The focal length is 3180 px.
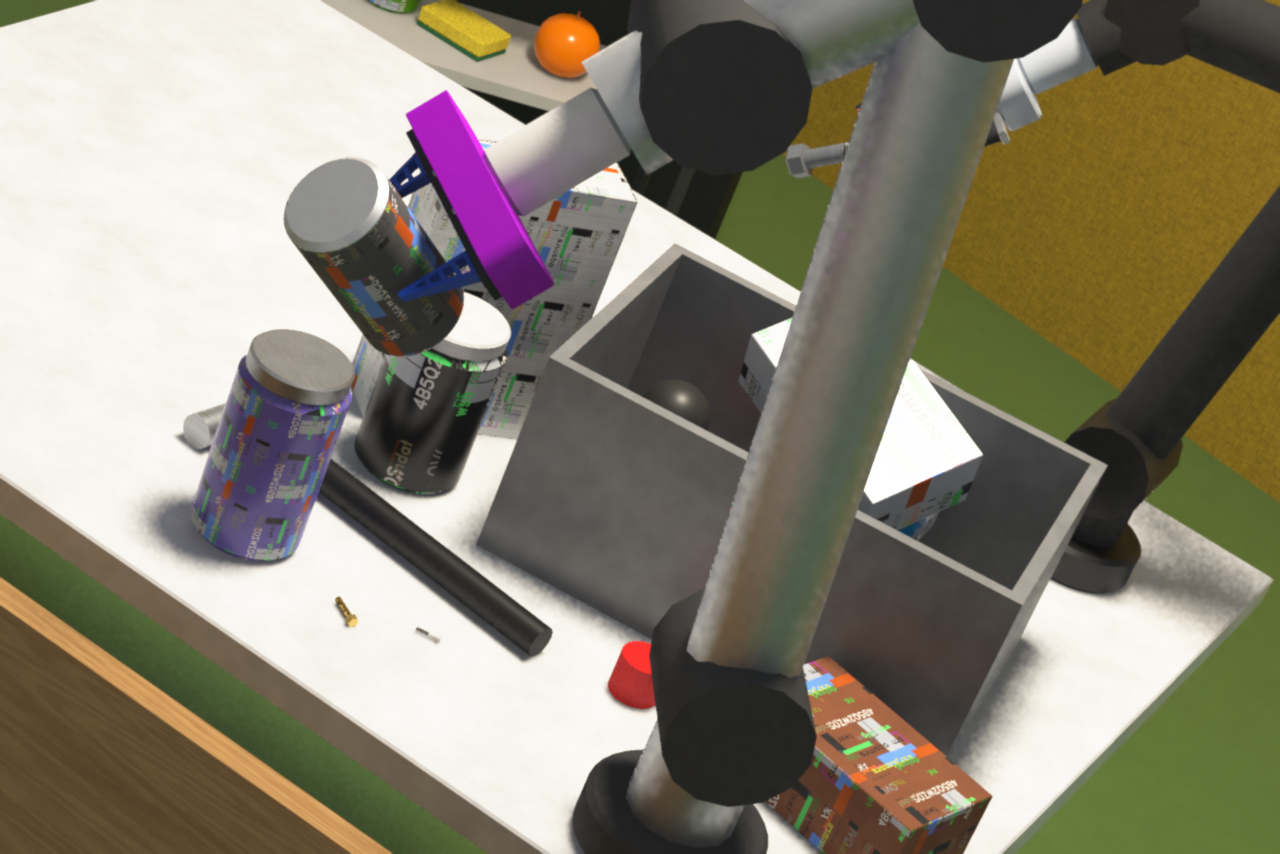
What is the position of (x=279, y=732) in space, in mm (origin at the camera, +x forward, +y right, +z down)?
(3621, -411, 348)

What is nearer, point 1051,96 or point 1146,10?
point 1146,10

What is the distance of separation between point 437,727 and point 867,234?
1.686 feet

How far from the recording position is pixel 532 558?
2345 mm

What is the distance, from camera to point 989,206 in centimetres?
521.4

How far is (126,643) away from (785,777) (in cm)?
176.7

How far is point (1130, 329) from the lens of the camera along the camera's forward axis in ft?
16.72

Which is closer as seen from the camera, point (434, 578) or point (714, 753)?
point (714, 753)

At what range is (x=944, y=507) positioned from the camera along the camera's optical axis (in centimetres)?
233.6

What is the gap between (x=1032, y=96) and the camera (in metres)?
2.58

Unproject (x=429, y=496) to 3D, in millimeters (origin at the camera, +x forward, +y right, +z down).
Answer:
(2392, -159, 52)

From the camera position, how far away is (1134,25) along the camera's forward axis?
2.54m

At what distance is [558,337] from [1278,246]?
56.1cm

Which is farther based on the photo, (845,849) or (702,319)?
(702,319)

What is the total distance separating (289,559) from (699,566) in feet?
0.97

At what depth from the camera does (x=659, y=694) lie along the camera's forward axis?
2.05 m

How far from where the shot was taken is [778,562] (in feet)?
6.44

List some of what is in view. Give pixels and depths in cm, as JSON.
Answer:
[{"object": "jar", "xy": [434, 404], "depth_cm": 234.1}, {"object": "bolt", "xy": [347, 613], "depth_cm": 221.8}]
